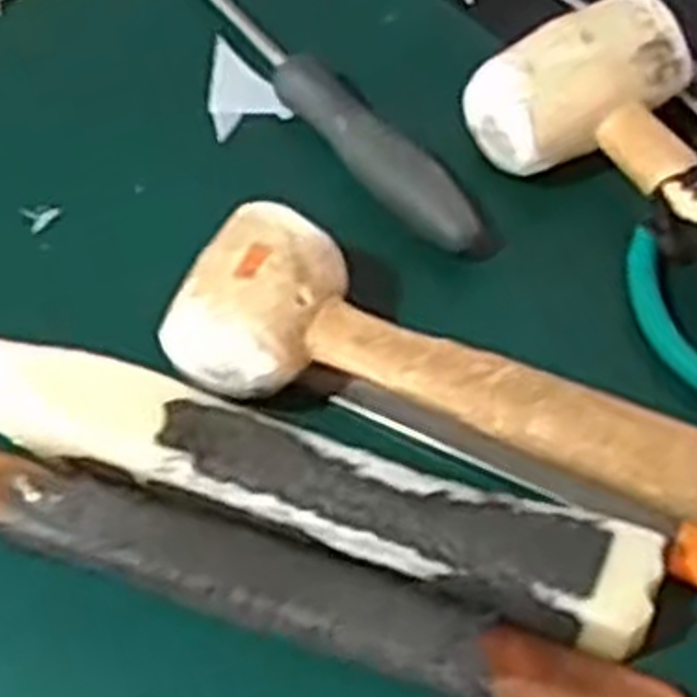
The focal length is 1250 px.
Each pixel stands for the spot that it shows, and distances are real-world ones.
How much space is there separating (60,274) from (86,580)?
114mm

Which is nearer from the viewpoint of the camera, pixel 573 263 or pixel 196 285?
pixel 196 285

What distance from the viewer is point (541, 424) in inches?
14.12

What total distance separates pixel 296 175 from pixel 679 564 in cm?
19.4

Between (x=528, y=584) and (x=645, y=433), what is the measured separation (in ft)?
0.18

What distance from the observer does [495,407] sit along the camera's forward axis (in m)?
0.36

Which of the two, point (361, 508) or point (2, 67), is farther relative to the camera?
point (2, 67)

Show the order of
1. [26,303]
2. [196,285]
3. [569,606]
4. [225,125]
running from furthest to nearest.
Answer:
1. [225,125]
2. [26,303]
3. [196,285]
4. [569,606]

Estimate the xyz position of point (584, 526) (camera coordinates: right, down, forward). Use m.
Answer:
(0.063, 0.048, 0.343)

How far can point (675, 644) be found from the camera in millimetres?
349

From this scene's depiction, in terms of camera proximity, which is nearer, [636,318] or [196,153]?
[636,318]

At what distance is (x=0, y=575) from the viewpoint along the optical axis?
0.38 m

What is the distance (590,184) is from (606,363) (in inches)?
2.55

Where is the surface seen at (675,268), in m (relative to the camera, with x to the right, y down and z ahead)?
(0.110, -0.027, 0.428)

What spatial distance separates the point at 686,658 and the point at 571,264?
141mm

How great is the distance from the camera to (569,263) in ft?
1.42

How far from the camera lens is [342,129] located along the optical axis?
1.452ft

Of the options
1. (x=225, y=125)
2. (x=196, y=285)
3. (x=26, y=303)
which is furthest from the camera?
(x=225, y=125)

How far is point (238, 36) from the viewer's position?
1.612 feet

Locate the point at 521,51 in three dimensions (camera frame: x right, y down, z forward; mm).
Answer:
(59, -101, 427)

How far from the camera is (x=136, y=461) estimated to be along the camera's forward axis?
36.9 centimetres

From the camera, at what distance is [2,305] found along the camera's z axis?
0.43 meters

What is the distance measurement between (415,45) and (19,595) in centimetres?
25.9
